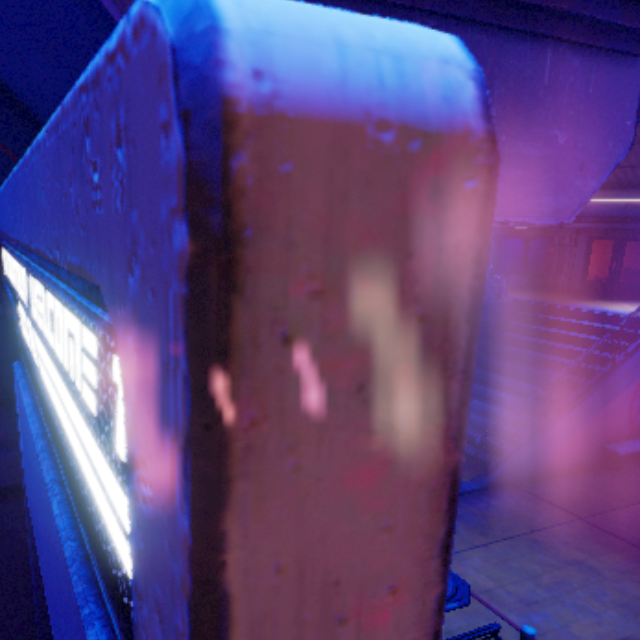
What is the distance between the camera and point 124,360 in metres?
0.61

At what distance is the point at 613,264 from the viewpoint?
1189 inches

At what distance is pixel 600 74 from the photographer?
5985 mm

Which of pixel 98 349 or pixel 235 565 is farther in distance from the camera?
pixel 98 349

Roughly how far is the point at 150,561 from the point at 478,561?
14.0m

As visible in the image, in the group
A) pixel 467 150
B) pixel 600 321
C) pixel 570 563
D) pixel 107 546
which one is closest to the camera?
pixel 467 150

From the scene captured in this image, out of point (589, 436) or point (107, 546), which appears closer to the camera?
point (107, 546)

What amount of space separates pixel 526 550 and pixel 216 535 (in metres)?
15.0

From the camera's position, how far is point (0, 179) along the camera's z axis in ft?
25.8

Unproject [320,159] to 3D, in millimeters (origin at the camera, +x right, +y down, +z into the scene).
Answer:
(-3, -109, 432)

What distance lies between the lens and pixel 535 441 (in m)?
17.6

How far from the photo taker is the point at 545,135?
5.76 m

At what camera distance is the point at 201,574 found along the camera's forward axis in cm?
44

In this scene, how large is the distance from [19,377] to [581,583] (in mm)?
13028

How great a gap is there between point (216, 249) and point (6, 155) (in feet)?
28.9

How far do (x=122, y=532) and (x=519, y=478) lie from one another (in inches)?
716

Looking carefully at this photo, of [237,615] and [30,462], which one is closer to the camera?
[237,615]

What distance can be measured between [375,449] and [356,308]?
12 centimetres

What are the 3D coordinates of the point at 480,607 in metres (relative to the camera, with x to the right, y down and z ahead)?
(3.09, 5.67, 11.31)

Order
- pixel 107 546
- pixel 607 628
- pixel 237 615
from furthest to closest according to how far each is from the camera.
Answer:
pixel 607 628
pixel 107 546
pixel 237 615

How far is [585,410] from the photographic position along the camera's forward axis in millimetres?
18474

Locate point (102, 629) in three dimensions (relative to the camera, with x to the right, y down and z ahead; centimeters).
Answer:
(-40, 57, 99)

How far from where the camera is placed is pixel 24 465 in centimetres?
289
